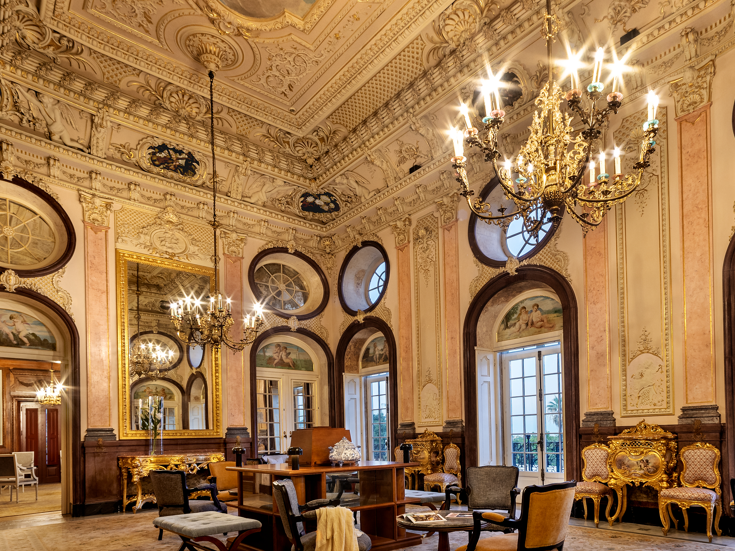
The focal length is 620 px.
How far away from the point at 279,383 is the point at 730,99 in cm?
942

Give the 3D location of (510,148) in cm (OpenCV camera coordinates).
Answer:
(227, -202, 957)

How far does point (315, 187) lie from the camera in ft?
41.4

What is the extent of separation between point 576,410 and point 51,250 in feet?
28.2

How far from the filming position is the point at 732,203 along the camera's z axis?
662 centimetres

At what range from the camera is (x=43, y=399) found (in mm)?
17841

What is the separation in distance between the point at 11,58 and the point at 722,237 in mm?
9587

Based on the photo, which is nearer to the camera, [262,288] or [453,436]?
[453,436]

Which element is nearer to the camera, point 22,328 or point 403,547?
point 403,547

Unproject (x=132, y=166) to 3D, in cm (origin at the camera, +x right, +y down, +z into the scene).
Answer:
(-409, -192, 1118)

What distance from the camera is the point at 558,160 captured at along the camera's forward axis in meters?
4.65

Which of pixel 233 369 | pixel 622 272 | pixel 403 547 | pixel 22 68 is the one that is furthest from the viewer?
pixel 233 369

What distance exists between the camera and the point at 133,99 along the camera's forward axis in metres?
10.2

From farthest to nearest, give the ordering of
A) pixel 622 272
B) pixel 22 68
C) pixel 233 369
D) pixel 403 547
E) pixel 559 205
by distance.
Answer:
pixel 233 369 > pixel 22 68 > pixel 622 272 > pixel 403 547 > pixel 559 205

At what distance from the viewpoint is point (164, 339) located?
11.2m

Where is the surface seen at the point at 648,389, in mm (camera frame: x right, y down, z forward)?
(3445, 1401, 7271)

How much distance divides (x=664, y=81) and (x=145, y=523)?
9074mm

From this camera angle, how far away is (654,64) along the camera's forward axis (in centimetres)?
745

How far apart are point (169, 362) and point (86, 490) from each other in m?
2.33

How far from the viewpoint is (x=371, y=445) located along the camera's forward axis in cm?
1263

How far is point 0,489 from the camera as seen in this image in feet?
55.1

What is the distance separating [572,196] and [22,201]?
8.88 m

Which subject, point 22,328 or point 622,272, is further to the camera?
point 22,328
